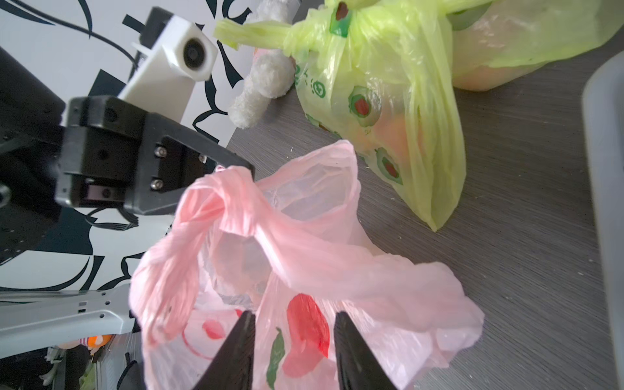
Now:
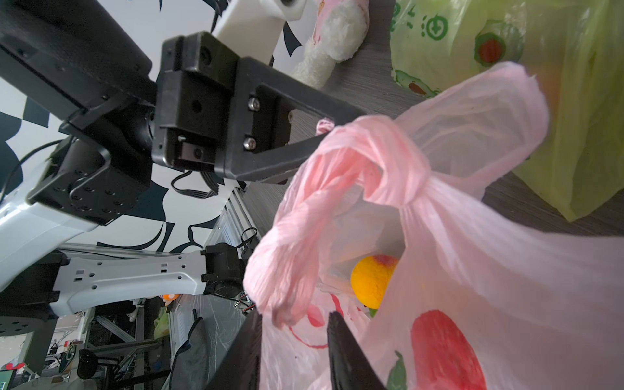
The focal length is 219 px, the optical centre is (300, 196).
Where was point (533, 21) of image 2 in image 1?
[380, 91]
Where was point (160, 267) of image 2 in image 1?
[77, 307]
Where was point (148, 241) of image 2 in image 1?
[69, 279]
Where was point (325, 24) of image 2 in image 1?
[254, 67]
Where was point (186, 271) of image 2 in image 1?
[110, 308]
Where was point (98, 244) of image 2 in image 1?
[2, 289]
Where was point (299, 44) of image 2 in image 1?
[241, 78]
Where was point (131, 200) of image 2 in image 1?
[35, 236]
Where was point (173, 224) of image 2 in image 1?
[102, 258]
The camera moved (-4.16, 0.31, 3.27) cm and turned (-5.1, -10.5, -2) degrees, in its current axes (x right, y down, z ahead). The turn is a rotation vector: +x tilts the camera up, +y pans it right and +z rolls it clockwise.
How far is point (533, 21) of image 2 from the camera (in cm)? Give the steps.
In image 1: (380, 91)
Lens distortion: small, but non-square pixels can throw off triangulation
Depth by eye ≈ 14.7 cm
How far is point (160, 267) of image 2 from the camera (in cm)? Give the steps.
In image 1: (77, 307)
Lens distortion: small, but non-square pixels can throw off triangulation
Depth by eye ≈ 37.0 cm
